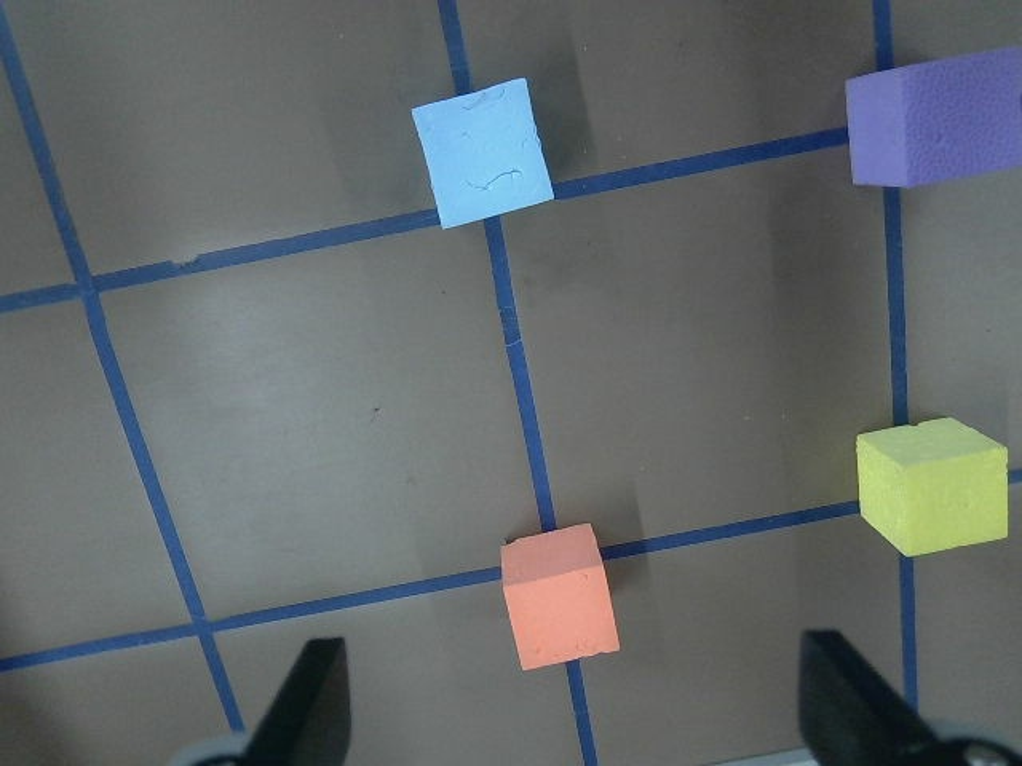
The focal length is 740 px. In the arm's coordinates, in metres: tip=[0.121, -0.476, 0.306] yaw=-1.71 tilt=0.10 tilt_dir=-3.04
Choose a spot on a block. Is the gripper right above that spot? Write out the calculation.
Block: pixel (938, 120)
Where the gripper would land: (521, 371)
Error right in the image ≈ 0.209 m
Error up in the image ≈ 0.137 m
Image right, in the arm's axes = (cos(yaw), sin(yaw)) = (cos(-1.71), sin(-1.71)) = (-0.139, -0.990)
Image up, in the arm's axes = (-sin(yaw), cos(yaw)) = (0.990, -0.139)
Move = error right × image right + error up × image up = 0.209 × (-0.139, -0.990) + 0.137 × (0.990, -0.139) = (0.107, -0.226) m
Goal = tip + move = (0.121, -0.476) + (0.107, -0.226) = (0.228, -0.702) m
Distance to move = √(0.107² + (-0.226)²) = 0.250 m
Lined up (within 0.02 m)? 0.250 ≥ 0.02, so no
